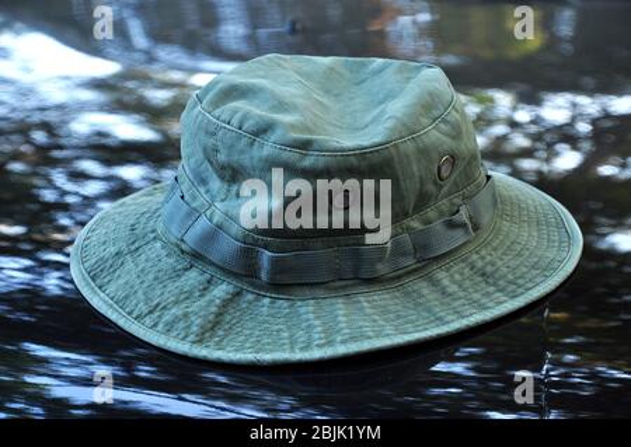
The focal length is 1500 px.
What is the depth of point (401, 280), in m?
0.901
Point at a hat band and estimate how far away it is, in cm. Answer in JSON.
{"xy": [326, 258], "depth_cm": 88.3}
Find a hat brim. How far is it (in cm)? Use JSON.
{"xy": [327, 321], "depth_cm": 86.8}
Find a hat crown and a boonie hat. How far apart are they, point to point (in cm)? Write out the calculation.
Hat crown: at (328, 136), depth ~ 90.6 cm
Boonie hat: at (323, 219), depth ~ 87.8 cm
Gap across the image ~ 5.0 cm
Depth gap = 90.6 - 87.8 = 2.8 cm
Total distance = sqrt(gap across the image**2 + depth gap**2) = sqrt(5.0**2 + 2.8**2) = 5.7 cm
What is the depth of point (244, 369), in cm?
83.5
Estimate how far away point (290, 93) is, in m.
0.941
